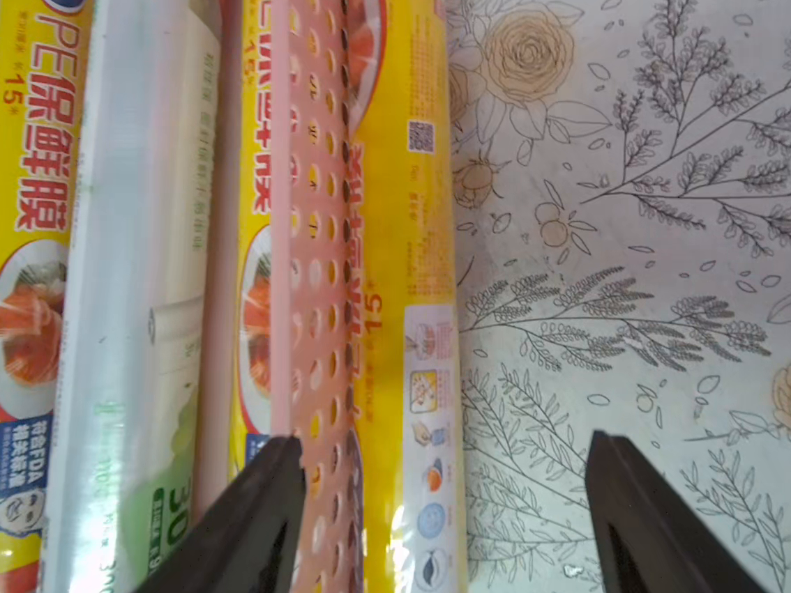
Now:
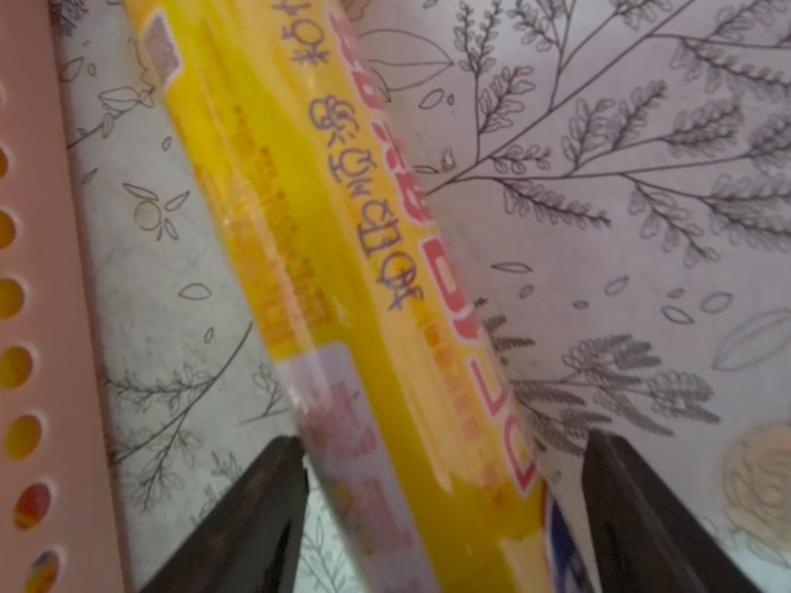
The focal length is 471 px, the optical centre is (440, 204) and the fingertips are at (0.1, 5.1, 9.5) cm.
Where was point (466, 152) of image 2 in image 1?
[616, 177]
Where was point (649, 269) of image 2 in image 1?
[728, 257]
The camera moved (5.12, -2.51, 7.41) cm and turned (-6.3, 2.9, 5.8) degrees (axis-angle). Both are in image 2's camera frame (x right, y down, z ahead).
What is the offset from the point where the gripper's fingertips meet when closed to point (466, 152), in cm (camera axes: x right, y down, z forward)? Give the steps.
Match in image 1: (616, 177)
Lens distortion: small
Corrected for the turn = (616, 177) rotated by (6.3, -2.9, -5.8) degrees = (585, 109)
Disparity in x = 585 - 466 = 119 px
Pixels from centre = 585 - 440 = 145 px
Depth = (focal length · move right - pixels from centre · move ahead) / disparity = (471 · 5.12 - 145 · 7.41) / 119 = (2411.52 - 1074.45) / 119 = 1337.07 / 119 = 11.2 cm
Right of the camera = (x - centre x) · depth / focal length = (466 - 440) · 11.2 / 471 = 0.6 cm
Down from the camera = (y - centre y) · depth / focal length = (152 - 204) · 11.2 / 471 = -1.2 cm
From the fingertips = (right, down, depth) - fingertips = (0.6, -1.2, 11.2) - (0.1, 5.1, 9.5) = (0.5, -6.3, 1.7) cm
Between the fingers? no
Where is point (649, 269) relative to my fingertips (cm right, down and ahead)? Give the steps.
Match in image 1: (728, 257)
Lens distortion: small
Corrected for the turn = (728, 257) rotated by (6.3, -2.9, -5.8) degrees = (697, 177)
Disparity in y = 177 - 269 = -92 px
Pixels from centre = 177 - 204 = -27 px
Depth = (focal length · move down - pixels from centre · move ahead) / disparity = (471 · (-2.51) - (-27) · 7.41) / (-92) = (-1182.21 - (-200.07)) / (-92) = -982.14 / (-92) = 10.7 cm
Right of the camera = (x - centre x) · depth / focal length = (649 - 440) · 10.7 / 471 = 4.7 cm
Down from the camera = (y - centre y) · depth / focal length = (269 - 204) · 10.7 / 471 = 1.5 cm
From the fingertips = (right, down, depth) - fingertips = (4.7, 1.5, 10.7) - (0.1, 5.1, 9.5) = (4.6, -3.6, 1.2) cm
Between the fingers? no
